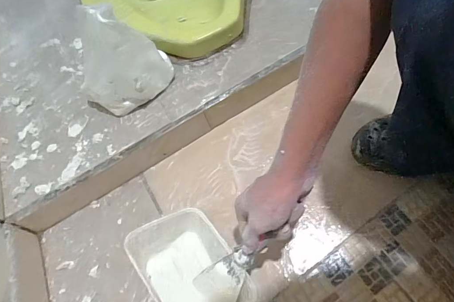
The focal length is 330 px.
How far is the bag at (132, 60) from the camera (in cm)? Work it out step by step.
Endpoints: (110, 6), (111, 114)
True size ≈ 17.3 cm
Size in the image = sqrt((111 - 110)^2 + (114 - 6)^2) = 108 px
Distance from the camera = focal length * true size / size in the image = 330 * 17.3 / 108 = 52.9 cm
